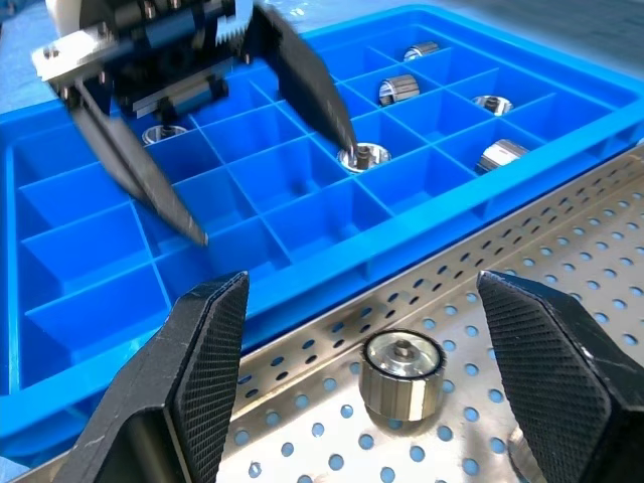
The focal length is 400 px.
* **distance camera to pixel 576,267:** 0.215m
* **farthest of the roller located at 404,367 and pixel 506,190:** Pixel 506,190
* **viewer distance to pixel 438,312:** 0.201m
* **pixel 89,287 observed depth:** 0.168m
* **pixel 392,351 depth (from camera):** 0.163m
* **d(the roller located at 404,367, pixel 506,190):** 0.095m
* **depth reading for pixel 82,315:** 0.173m
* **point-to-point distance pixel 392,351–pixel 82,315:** 0.136m
